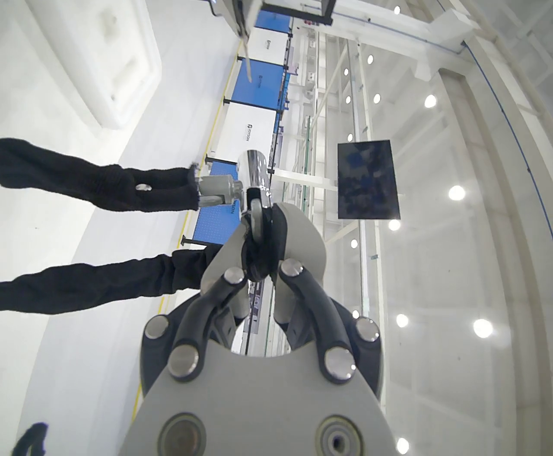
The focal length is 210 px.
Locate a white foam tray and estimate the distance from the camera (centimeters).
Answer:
(99, 55), 30.6 centimeters

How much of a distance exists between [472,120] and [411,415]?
16.565ft

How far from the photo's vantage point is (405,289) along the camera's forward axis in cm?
369.5

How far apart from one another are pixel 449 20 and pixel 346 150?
8.921 feet

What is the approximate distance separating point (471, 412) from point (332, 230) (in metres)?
3.653

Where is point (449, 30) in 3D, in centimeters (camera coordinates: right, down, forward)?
(291.3, -321.9, 315.8)

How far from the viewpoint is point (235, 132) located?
3.357 meters

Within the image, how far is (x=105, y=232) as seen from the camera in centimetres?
130.0

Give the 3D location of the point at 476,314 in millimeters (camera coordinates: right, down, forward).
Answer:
(3065, 1422, 3025)

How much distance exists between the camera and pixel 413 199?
3999 millimetres

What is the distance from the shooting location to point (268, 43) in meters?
3.888

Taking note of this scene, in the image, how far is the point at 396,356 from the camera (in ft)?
11.159

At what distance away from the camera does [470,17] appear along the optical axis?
3185 mm

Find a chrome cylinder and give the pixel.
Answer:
[254, 167]

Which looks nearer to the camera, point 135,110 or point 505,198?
point 135,110

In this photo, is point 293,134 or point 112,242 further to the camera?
point 293,134

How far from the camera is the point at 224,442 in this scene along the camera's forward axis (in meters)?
0.044

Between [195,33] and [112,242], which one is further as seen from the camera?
[195,33]

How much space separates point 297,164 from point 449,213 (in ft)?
9.926
